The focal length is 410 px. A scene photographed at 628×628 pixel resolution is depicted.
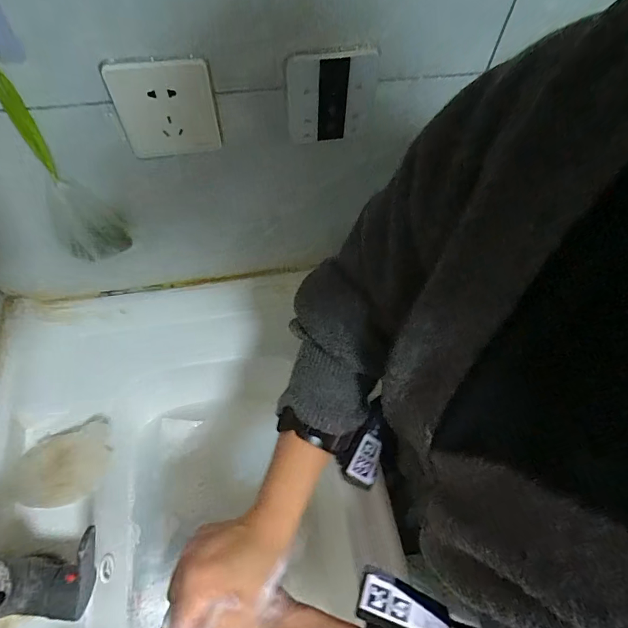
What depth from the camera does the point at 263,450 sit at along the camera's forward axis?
1.893 ft

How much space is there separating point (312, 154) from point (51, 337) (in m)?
0.451

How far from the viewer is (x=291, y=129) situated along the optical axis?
1.397 ft

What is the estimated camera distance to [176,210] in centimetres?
51.4

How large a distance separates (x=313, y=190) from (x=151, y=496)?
46.9 centimetres

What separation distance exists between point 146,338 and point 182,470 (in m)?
0.201

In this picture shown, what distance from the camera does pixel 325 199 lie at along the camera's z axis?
0.542 m

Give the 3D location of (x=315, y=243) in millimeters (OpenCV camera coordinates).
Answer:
(2, -107, 624)

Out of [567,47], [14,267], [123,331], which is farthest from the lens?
[123,331]

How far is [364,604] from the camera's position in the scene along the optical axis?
0.997 ft

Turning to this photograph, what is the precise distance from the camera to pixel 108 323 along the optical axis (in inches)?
24.38

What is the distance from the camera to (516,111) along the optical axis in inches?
8.78

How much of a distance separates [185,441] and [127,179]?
0.378 metres

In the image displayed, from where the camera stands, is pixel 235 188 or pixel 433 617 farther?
pixel 235 188

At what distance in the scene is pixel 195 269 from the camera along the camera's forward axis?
621 millimetres

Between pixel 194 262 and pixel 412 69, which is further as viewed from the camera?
pixel 194 262

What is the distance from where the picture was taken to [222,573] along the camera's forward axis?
0.306 meters

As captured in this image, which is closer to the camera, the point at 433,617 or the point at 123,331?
the point at 433,617

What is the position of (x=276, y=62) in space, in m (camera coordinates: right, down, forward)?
(-0.034, -0.228, 0.372)

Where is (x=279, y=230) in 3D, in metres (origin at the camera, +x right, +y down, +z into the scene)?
(-0.051, -0.121, 0.594)

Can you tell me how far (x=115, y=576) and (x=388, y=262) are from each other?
50.0 cm

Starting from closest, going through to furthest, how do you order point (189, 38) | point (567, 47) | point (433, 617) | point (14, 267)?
point (567, 47)
point (433, 617)
point (189, 38)
point (14, 267)

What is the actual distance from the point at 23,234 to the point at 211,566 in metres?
0.442
